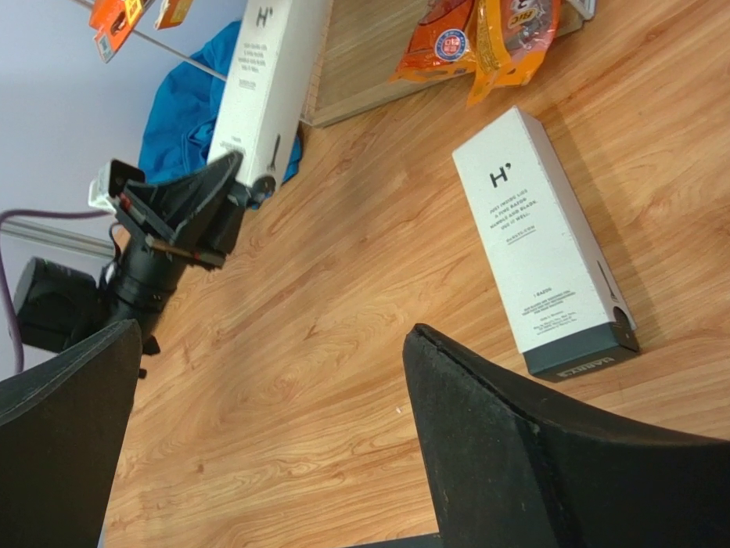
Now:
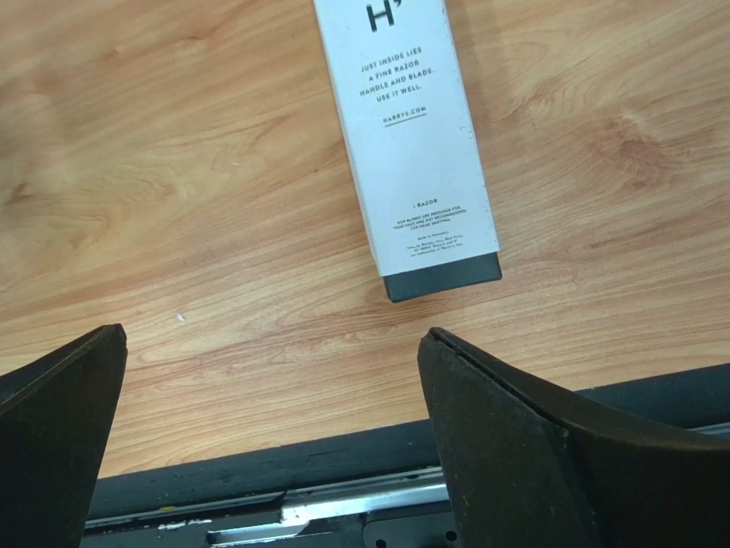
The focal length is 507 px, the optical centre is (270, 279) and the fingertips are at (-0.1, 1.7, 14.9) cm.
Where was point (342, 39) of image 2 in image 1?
[477, 197]
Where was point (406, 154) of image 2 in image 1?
[524, 260]
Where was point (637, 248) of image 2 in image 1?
out of view
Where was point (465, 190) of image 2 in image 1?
[571, 278]
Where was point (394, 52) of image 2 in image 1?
[509, 196]
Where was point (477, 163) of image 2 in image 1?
[579, 256]
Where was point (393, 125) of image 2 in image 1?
[513, 242]
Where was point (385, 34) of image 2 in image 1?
[502, 187]
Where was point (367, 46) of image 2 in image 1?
[492, 197]
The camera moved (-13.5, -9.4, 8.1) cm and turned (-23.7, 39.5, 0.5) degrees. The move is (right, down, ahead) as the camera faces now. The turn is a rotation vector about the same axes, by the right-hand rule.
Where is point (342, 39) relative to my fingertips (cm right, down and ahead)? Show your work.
In image 1: (477, 197)
Lens distortion: small
With the camera's turn undone = (477, 197) rotated by (23.7, -39.5, -0.5) degrees = (108, -50)
Shift in x = 108 - 342 = -234 px
Pixels from centre = 108 - 270 = -162 px
Depth = (focal length * move right - pixels from centre * move ahead) / shift = (507 * (-13.5) - (-162) * 8.1) / (-234) = (-6844.5 - (-1312.2)) / (-234) = -5532.3 / (-234) = 23.6 cm
Right of the camera = (x - centre x) * depth / focal length = (342 - 270) * 23.6 / 507 = 3.4 cm
Down from the camera = (y - centre y) * depth / focal length = (39 - 279) * 23.6 / 507 = -11.2 cm
Offset = (right, down, depth) - fingertips = (3.4, -11.2, 23.6) - (-0.1, 1.7, 14.9) = (3.5, -12.9, 8.7) cm
Would the fingertips close on that exact spot? no
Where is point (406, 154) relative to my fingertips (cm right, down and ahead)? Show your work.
In image 1: (524, 260)
Lens distortion: small
With the camera's turn undone = (524, 260) rotated by (23.7, -39.5, -0.5) degrees = (154, 36)
Shift in x = 154 - 406 = -252 px
Pixels from centre = 154 - 270 = -116 px
Depth = (focal length * move right - pixels from centre * move ahead) / shift = (507 * (-13.5) - (-116) * 8.1) / (-252) = (-6844.5 - (-939.6)) / (-252) = -5904.9 / (-252) = 23.4 cm
Right of the camera = (x - centre x) * depth / focal length = (406 - 270) * 23.4 / 507 = 6.3 cm
Down from the camera = (y - centre y) * depth / focal length = (154 - 279) * 23.4 / 507 = -5.8 cm
Offset = (right, down, depth) - fingertips = (6.3, -5.8, 23.4) - (-0.1, 1.7, 14.9) = (6.4, -7.5, 8.5) cm
Would the fingertips close on that exact spot? no
